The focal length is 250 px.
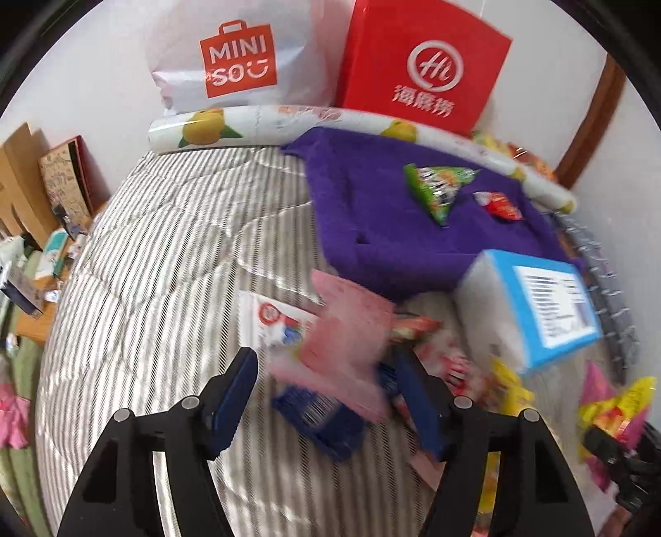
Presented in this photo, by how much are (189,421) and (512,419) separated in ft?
0.359

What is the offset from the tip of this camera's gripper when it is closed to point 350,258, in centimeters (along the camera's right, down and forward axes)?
(1.4, -5.2, 1.9)

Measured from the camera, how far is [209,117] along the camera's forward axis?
9.03 inches

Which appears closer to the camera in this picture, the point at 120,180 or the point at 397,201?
the point at 397,201

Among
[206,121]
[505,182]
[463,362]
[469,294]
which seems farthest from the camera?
[505,182]

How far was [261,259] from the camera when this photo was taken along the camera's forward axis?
18.8cm

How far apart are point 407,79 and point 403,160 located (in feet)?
0.433

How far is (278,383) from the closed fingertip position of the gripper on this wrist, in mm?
36

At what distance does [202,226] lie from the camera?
20.0 cm

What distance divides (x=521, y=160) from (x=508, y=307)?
1.722 ft

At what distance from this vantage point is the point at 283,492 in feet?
0.338

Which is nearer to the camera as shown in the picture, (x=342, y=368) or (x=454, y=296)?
(x=342, y=368)

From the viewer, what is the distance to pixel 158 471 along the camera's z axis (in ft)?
0.306

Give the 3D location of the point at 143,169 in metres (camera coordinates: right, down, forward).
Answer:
(-0.236, -0.152, 0.240)

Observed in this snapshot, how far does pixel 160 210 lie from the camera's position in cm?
20.4

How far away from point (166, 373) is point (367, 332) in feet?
0.406

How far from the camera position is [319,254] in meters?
0.198

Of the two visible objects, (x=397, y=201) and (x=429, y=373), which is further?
(x=397, y=201)

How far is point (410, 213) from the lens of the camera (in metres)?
0.239

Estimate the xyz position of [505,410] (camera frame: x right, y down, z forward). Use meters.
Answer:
(0.087, 0.060, 0.090)

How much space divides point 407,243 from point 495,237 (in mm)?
137

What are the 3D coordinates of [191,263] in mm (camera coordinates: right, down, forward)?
(-104, -18, 177)

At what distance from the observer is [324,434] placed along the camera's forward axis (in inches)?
4.61

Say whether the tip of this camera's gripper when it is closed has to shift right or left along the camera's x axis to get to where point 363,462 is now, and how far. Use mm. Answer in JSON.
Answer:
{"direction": "right", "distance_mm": 21}

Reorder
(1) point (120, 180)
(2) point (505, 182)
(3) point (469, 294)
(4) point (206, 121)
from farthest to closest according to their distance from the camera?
1. (1) point (120, 180)
2. (2) point (505, 182)
3. (4) point (206, 121)
4. (3) point (469, 294)

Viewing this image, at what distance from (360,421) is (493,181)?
0.385m

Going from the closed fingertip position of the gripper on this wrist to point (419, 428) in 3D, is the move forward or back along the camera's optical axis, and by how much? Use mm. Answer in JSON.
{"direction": "back", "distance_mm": 55}
